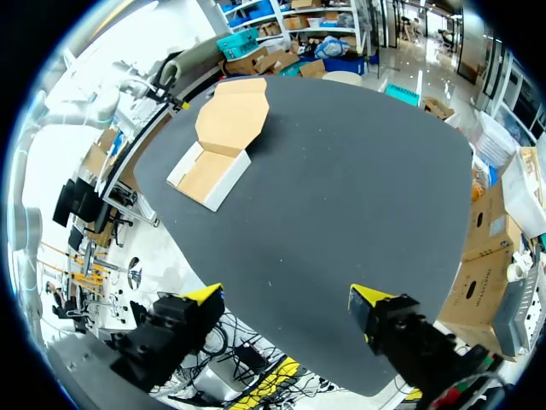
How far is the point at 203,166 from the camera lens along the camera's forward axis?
43.9 centimetres

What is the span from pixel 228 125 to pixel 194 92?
2096mm

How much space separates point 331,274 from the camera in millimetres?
263

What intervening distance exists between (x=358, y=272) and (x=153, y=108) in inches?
76.28

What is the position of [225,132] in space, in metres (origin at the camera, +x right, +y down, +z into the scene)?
(-0.142, -0.207, 0.381)

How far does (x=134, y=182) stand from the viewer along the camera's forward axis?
124.5 cm

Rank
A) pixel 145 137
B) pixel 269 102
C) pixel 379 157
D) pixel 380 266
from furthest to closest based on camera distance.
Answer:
pixel 145 137 → pixel 269 102 → pixel 379 157 → pixel 380 266

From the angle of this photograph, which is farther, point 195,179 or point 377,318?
point 195,179

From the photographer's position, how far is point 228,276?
30.5 centimetres

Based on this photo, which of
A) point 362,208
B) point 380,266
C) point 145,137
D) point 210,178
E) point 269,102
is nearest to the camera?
point 380,266

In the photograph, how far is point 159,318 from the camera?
0.182 ft

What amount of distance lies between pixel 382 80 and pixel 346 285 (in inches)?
104.37

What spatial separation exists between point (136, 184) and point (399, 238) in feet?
6.41

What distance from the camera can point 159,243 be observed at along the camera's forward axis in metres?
1.41

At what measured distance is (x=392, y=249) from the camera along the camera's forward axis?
25.1 cm

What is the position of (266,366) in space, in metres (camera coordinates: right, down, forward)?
(-0.098, 0.805, 0.730)

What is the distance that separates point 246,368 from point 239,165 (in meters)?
1.04

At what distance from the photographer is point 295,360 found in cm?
22.4

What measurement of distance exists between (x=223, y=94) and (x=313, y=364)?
2.060 ft

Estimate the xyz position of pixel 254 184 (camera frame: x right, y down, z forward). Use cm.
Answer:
(-6.2, -7.0, 36.6)

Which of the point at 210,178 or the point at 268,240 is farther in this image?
the point at 210,178

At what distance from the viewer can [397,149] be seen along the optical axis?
0.32 meters

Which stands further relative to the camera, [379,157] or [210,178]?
[210,178]
